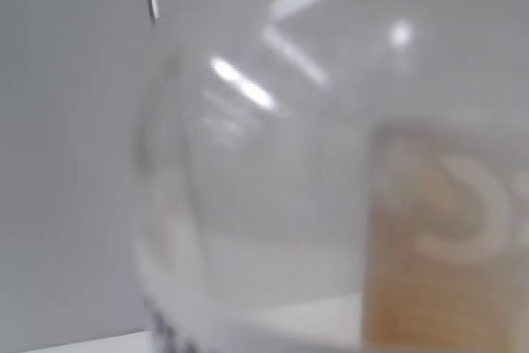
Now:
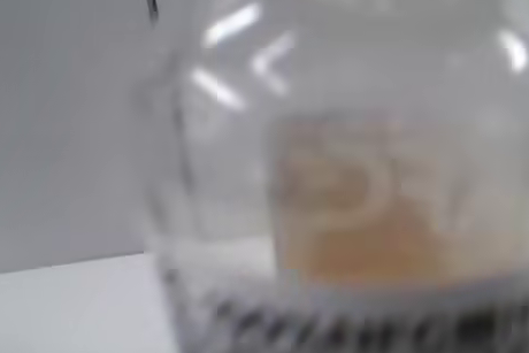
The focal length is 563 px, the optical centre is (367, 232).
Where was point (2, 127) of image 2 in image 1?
[25, 213]
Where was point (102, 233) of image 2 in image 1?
[116, 306]
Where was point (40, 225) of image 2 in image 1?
[58, 301]
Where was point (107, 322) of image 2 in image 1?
out of view
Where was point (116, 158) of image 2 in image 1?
[130, 237]
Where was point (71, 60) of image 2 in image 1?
[90, 152]
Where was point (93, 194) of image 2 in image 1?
[108, 271]
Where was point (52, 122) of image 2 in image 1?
[71, 208]
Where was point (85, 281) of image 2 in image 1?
out of view
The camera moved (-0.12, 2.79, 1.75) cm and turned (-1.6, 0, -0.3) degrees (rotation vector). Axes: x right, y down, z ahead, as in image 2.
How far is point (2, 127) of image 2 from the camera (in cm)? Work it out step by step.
Same point in image 1: (25, 213)
Lens distortion: small
With the camera's turn undone = (25, 213) rotated by (1.6, 0, 0.3) degrees = (25, 195)
Parallax in y = 195 - 127 = 68 px
Pixels from centre = 195 - 232 = -37 px
Depth = (focal length × move down - pixels from centre × move ahead) / parallax = (563 × 2.79 - (-37) × 1.75) / 68 = (1570.77 - (-64.75)) / 68 = 1635.52 / 68 = 24.1 cm
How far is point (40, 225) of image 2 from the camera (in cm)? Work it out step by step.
Same point in image 1: (58, 301)
Lens distortion: small
With the camera's turn undone = (58, 301) rotated by (1.6, 0, 0.3) degrees = (59, 283)
Parallax in y = 283 - 225 = 58 px
Pixels from centre = 283 - 232 = 51 px
Depth = (focal length × move down - pixels from centre × move ahead) / parallax = (563 × 2.79 - 51 × 1.75) / 58 = (1570.77 - 89.25) / 58 = 1481.52 / 58 = 25.5 cm
